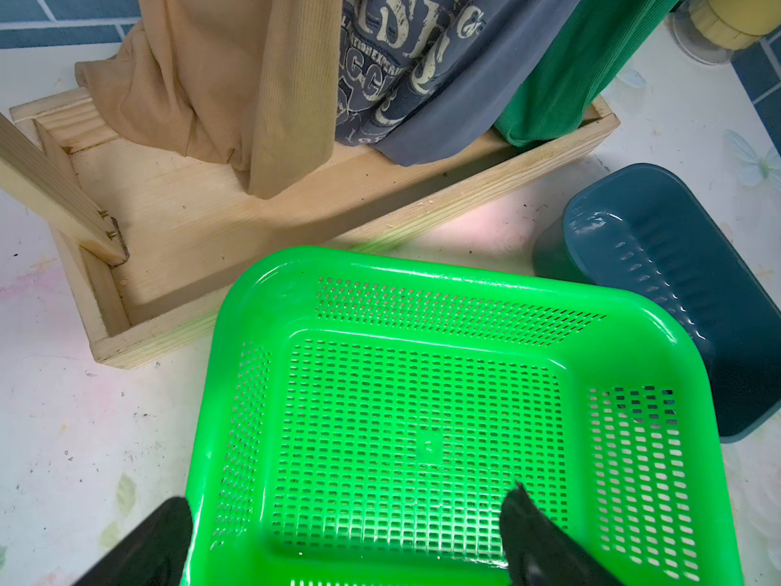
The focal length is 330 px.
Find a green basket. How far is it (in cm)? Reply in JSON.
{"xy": [404, 384], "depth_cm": 31.8}
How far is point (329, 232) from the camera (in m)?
0.349
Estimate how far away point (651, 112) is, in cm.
44.7
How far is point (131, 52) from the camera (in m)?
0.309
